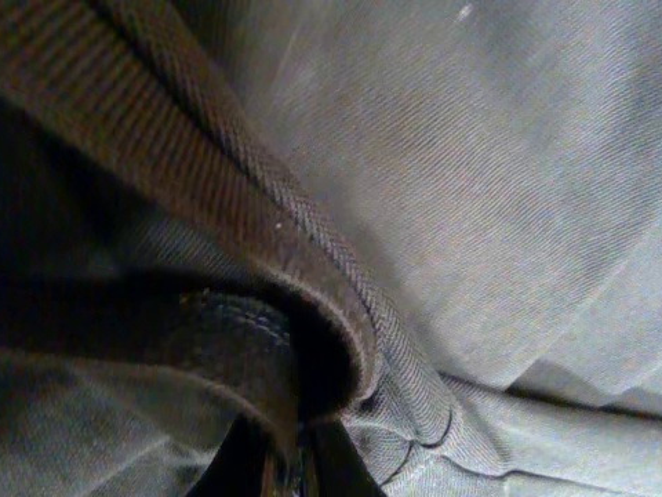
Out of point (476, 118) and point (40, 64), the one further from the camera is point (476, 118).
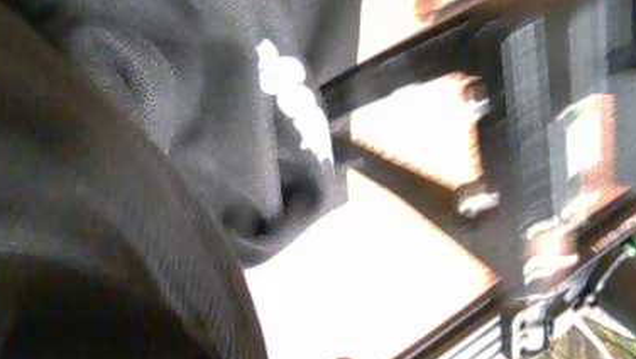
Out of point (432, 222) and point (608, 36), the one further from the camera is point (432, 222).
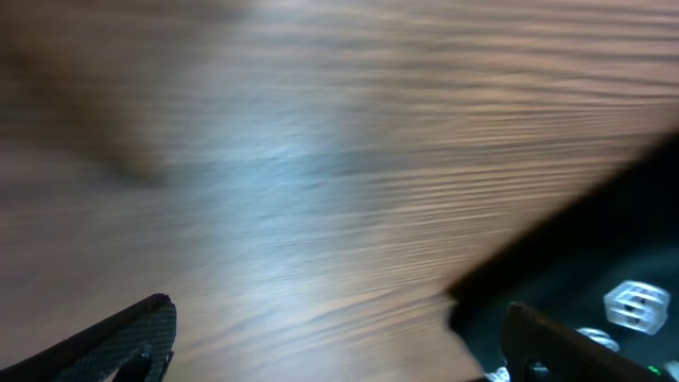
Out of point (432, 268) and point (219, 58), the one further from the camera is point (432, 268).
